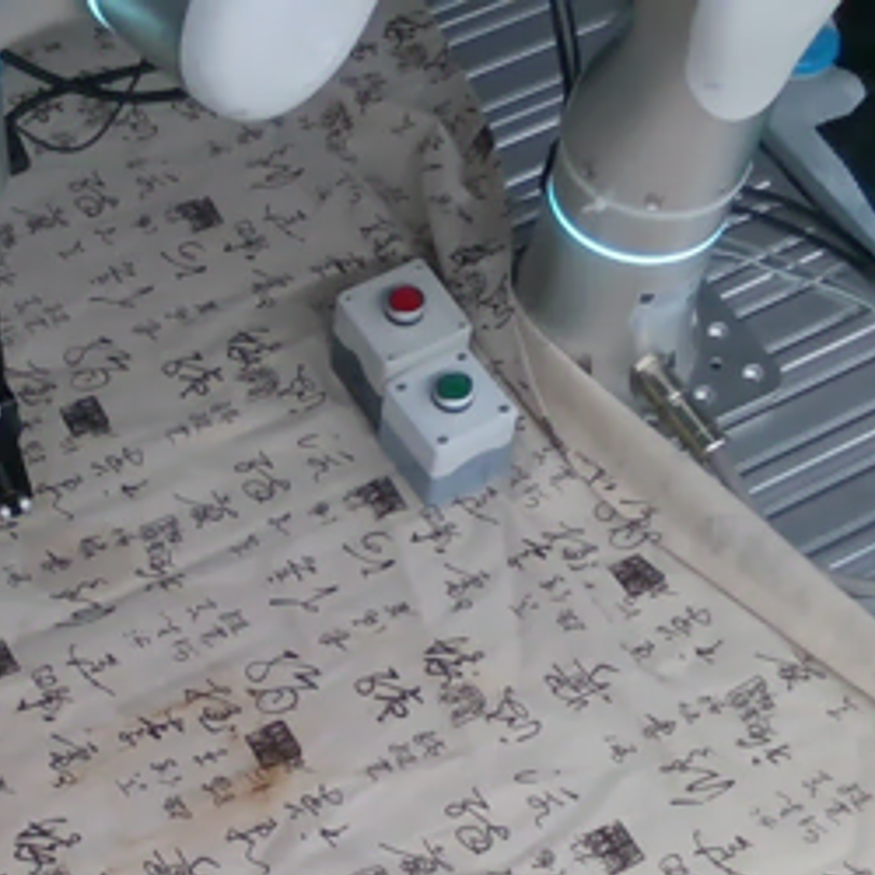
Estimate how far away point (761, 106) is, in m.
0.983
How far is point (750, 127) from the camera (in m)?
0.996
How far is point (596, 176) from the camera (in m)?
1.041
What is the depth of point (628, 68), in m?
0.974
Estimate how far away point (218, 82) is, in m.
0.632
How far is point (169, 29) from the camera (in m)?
0.628
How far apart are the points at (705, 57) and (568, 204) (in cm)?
17.2
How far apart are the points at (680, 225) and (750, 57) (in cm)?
14.6
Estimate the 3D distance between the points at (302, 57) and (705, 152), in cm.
44.6
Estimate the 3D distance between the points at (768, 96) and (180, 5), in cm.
50.7
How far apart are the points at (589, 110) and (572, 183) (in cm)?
5.7
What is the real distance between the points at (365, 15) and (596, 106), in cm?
40.3
